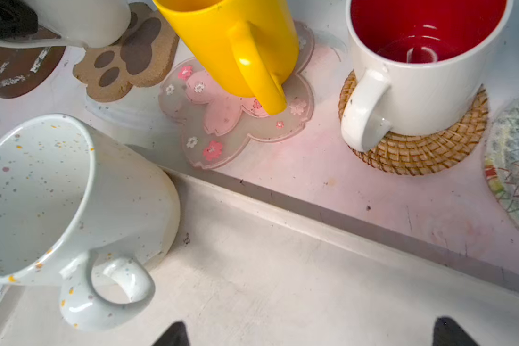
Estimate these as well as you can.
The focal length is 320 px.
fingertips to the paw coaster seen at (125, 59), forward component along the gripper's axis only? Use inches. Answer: approx. 11.0 in
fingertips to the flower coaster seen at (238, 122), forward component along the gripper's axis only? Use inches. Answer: approx. 7.7 in
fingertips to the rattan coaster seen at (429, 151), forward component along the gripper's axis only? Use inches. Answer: approx. 5.5 in
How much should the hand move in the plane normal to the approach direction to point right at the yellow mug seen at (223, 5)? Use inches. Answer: 1.9 in left; 3.0 in up
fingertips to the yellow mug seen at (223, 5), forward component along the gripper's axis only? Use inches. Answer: approx. 5.6 in
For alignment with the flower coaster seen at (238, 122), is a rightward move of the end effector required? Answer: nope
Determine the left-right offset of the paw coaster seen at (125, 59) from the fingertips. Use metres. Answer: 0.192 m left
